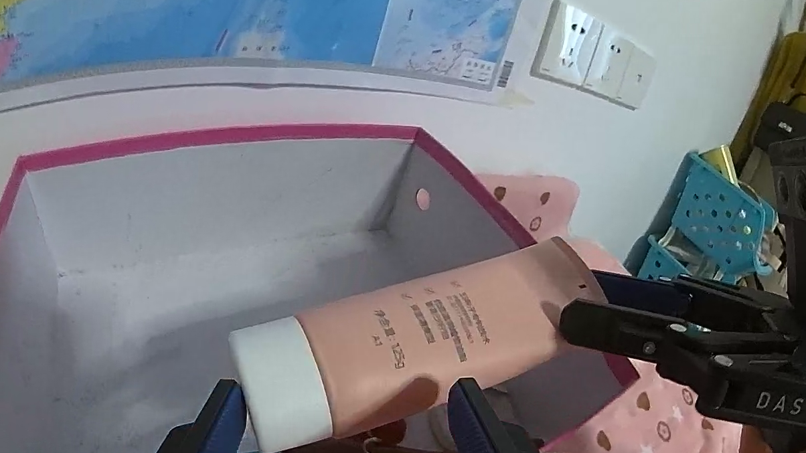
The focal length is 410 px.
Q: The white cap at 281,381 width?
A: approx. 0.9 in
Q: Depth to the pink-rimmed box at 125,257, please.
A: approx. 10.8 in
Q: If you measured the white cap at 281,381 with a tape, what would you get along its longest side?
A: approx. 1.5 in
Q: Let me know the depth of the white cap at 281,381.
A: approx. 4.5 in
